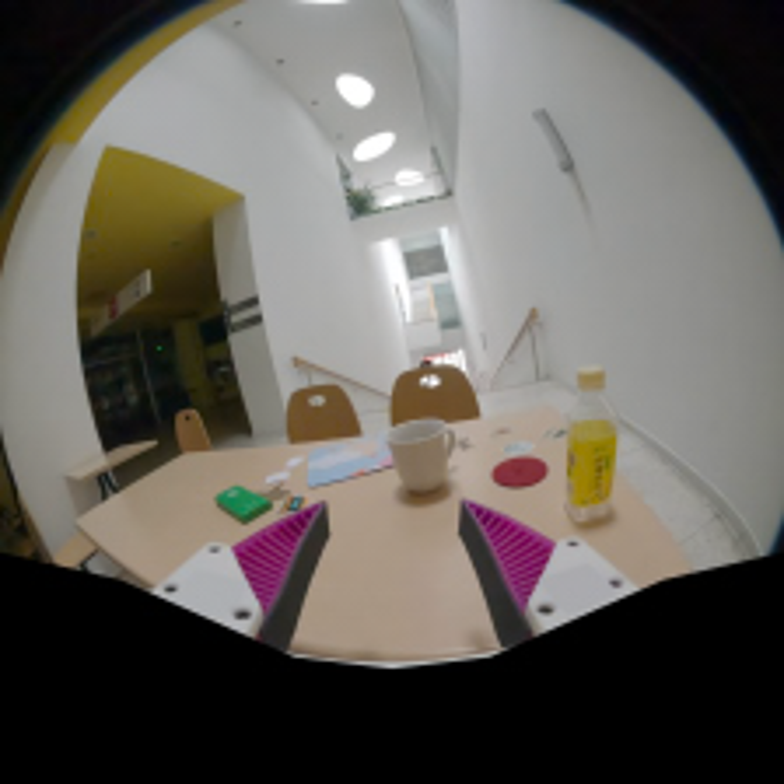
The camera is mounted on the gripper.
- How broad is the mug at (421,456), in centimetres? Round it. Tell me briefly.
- For the mug at (421,456), the width is 8 centimetres.
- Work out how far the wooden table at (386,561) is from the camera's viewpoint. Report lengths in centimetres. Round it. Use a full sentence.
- From the lens, the wooden table at (386,561) is about 31 centimetres away.
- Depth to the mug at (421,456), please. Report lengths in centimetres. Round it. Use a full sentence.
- The mug at (421,456) appears at a camera distance of 42 centimetres.
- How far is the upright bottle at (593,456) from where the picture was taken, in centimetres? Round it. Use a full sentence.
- The upright bottle at (593,456) is at a depth of 26 centimetres.
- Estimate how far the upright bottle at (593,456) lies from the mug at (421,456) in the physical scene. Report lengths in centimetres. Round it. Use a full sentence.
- A straight line from the mug at (421,456) to the upright bottle at (593,456) would be 23 centimetres long.
